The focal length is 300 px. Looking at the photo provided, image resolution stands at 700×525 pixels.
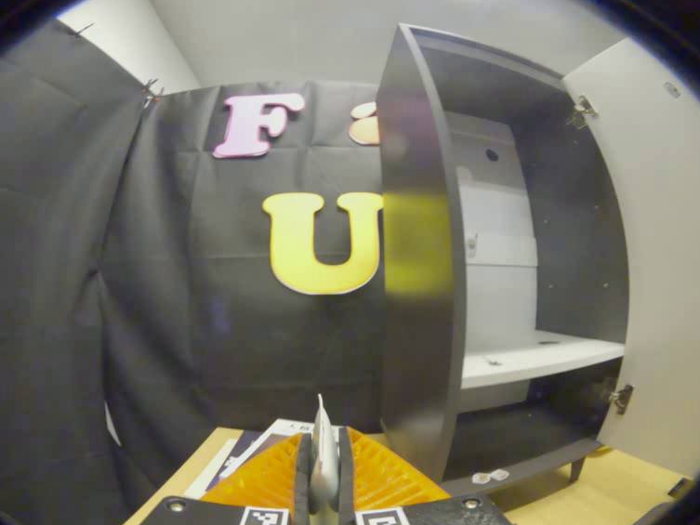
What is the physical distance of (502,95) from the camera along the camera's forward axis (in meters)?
0.537

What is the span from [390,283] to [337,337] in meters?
0.265

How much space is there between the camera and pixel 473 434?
0.439 metres

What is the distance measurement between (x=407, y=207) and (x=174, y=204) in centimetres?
67.1

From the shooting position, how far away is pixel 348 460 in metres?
0.091

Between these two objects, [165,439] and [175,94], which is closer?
[165,439]

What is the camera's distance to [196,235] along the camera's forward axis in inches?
28.98

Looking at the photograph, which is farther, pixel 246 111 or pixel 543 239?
pixel 246 111

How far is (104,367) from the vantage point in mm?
573

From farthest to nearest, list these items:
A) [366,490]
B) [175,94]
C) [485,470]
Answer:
1. [175,94]
2. [485,470]
3. [366,490]

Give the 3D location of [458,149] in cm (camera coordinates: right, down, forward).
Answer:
(27.6, -32.8, 66.6)

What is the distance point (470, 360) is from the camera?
37.5cm

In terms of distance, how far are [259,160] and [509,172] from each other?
0.713 metres

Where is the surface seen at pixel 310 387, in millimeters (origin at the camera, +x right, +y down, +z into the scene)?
(-99, 369, 710)

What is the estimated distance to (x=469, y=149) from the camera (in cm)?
67.0

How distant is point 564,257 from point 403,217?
1.302 ft

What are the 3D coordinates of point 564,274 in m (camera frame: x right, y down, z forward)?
(0.479, 0.015, 0.535)

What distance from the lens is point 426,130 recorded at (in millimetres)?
351

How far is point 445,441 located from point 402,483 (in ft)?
0.840

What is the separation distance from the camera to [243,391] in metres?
0.678

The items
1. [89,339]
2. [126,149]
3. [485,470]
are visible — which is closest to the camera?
[485,470]

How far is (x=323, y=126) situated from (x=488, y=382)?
0.952 m

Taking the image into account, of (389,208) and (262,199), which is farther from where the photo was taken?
(262,199)
